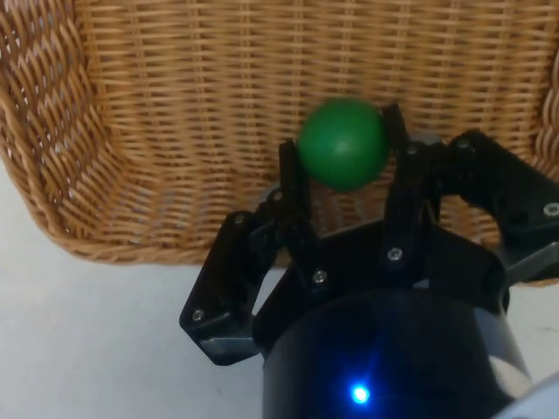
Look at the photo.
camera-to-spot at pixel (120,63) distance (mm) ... 276
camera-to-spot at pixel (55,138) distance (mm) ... 271
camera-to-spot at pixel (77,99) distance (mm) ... 277
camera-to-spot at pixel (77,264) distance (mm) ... 372
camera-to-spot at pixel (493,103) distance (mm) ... 272
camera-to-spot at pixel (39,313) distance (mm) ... 403
